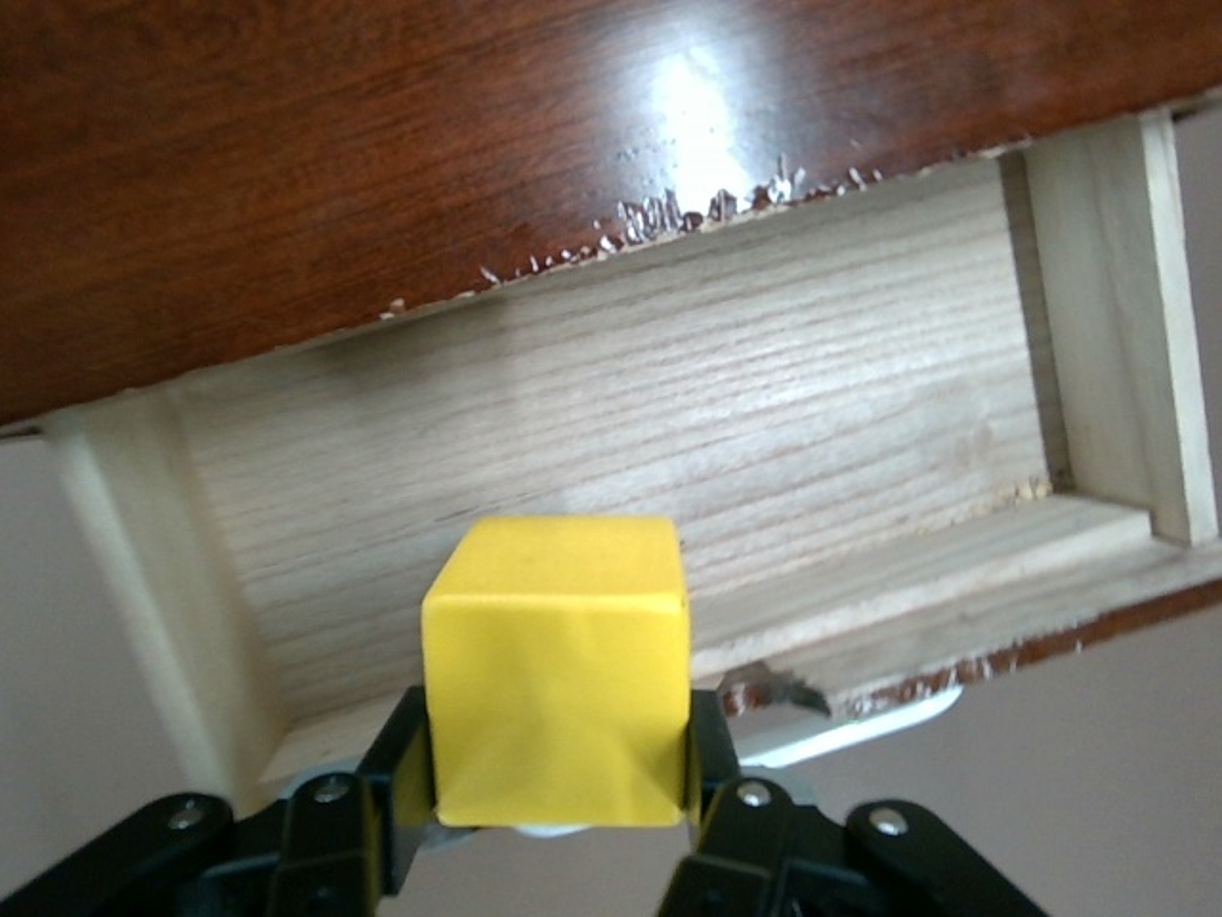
(1) What distance separates the yellow block from the camera? (in centimeters)
Solution: 13.9
(2) How far should the jaws open to grab the yellow block? (in centimeters)
Solution: 5.0
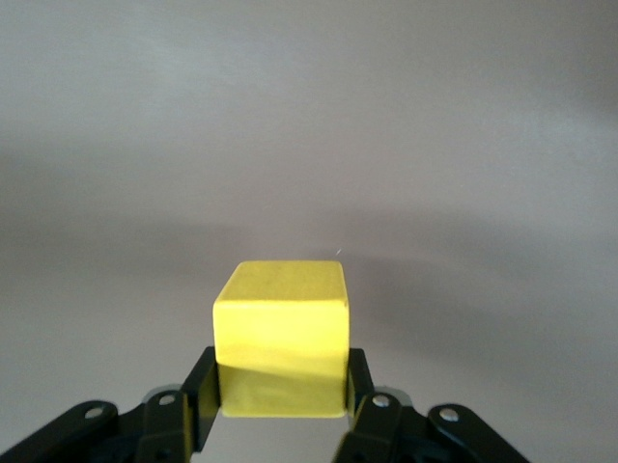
(3) What distance separates the small cube from the camera? (in centimeters)
Solution: 13.8
(4) How far should the jaws open to grab the small cube? (in centimeters)
Solution: 5.0
